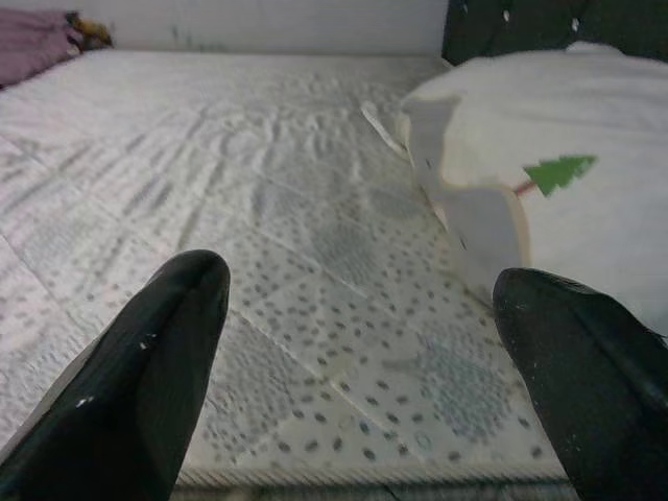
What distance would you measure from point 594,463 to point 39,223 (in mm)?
552

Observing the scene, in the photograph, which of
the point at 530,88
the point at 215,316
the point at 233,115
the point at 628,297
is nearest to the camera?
the point at 215,316

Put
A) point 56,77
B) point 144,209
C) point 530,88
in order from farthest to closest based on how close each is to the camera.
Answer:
point 56,77, point 144,209, point 530,88

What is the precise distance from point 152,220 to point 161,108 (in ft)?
1.502

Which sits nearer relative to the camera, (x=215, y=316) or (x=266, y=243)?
(x=215, y=316)

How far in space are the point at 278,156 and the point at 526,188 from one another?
1.369 feet

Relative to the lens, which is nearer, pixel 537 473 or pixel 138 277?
pixel 537 473

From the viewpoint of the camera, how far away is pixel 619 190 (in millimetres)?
283

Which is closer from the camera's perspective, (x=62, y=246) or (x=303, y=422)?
(x=303, y=422)

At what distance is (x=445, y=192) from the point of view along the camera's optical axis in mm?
444

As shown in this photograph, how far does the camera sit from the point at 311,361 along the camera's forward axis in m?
0.320

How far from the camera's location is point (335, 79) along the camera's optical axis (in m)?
1.078

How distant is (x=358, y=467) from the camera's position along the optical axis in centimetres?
25.5

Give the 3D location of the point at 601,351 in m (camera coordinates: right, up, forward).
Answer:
(0.041, -0.016, 0.066)

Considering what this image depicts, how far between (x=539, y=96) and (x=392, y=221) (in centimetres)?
20.1

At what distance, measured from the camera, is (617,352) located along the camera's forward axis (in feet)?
0.208

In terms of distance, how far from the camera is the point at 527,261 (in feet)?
0.978

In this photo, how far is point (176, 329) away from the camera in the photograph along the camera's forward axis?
0.071 m

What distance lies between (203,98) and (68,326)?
2.252 feet

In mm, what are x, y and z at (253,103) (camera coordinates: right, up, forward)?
(-175, 304, 880)

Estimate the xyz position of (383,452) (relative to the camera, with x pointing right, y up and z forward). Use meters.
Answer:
(0.029, -0.128, 0.264)

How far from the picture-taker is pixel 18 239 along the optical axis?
442mm

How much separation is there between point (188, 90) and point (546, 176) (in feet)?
2.817
